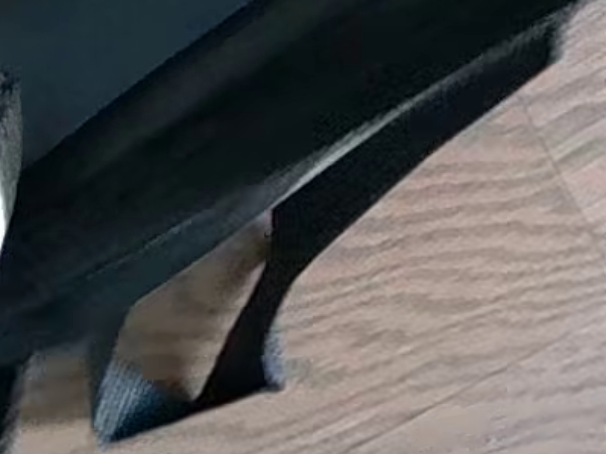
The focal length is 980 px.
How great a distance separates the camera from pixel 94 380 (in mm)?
299

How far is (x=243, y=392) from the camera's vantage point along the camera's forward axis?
12.21 inches

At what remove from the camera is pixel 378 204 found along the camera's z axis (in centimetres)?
29.1

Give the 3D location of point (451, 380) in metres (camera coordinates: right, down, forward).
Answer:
(0.053, 0.054, 0.344)

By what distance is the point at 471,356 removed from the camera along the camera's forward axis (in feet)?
1.11

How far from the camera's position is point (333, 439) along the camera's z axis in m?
0.35

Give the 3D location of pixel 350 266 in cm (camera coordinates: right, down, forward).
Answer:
(1.5, 1.2, 30.3)

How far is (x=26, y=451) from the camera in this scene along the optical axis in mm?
326

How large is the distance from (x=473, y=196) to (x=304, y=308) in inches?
2.51

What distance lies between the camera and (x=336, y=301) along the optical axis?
12.22 inches

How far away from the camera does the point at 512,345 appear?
1.111 feet

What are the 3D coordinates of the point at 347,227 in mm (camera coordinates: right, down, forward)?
(12, 0, 271)

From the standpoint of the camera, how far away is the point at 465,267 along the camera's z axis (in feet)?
1.03
